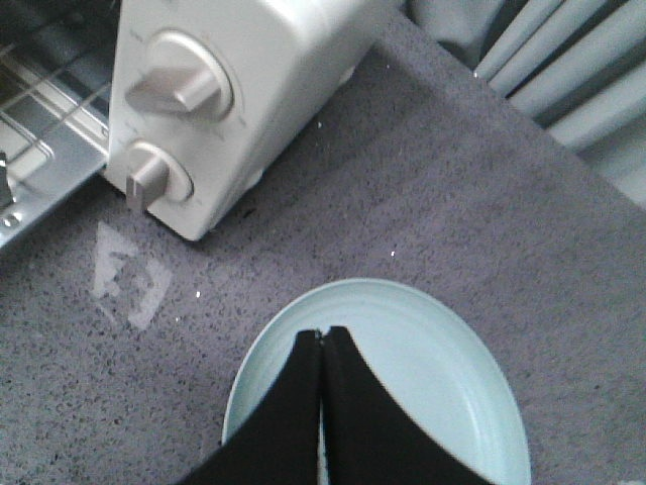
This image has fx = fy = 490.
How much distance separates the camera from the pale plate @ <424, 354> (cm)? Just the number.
35
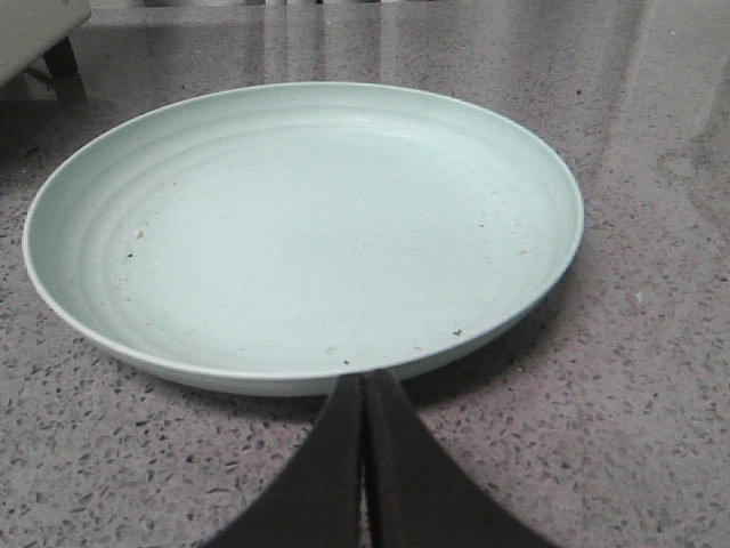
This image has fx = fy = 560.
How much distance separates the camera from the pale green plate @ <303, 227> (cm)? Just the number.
23
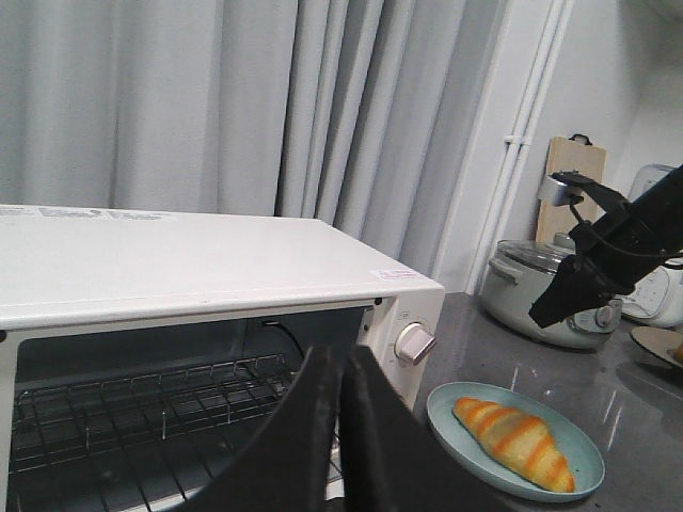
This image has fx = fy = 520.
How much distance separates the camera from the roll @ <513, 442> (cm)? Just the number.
55
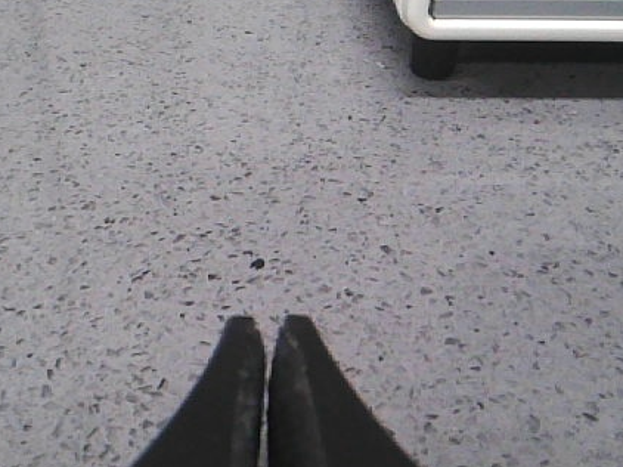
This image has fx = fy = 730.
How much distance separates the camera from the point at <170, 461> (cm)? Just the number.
8
